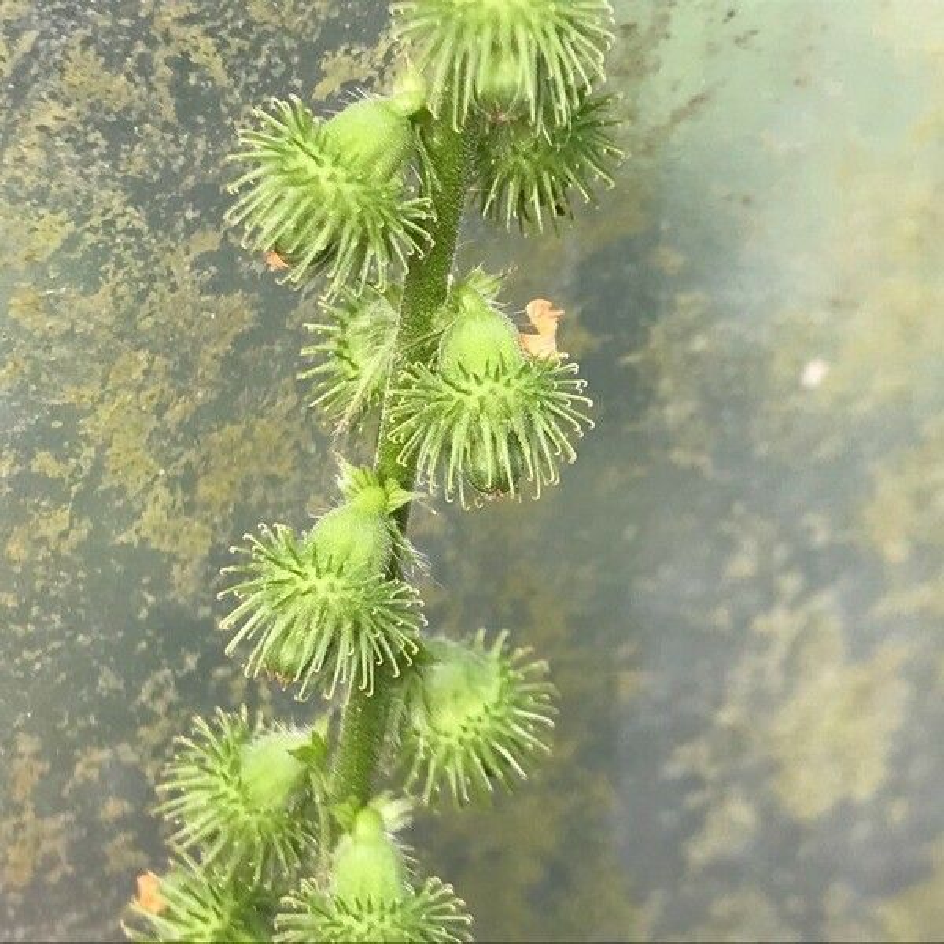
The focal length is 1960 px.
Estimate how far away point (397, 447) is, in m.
0.088
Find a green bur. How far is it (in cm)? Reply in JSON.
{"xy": [328, 593], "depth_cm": 8.4}
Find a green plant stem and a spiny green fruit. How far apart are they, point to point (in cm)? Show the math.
Green plant stem: pixel (389, 464), depth: about 8.9 cm
Spiny green fruit: pixel (486, 406), depth: about 8.3 cm
Difference in the image plane: about 0.5 cm
Depth difference = 8.9 - 8.3 = 0.6 cm
Straight-line distance = sqrt(difference in the image plane^2 + depth difference^2) = sqrt(0.5^2 + 0.6^2) = 0.8 cm
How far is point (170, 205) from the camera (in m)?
0.098
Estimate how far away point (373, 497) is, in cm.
8.8
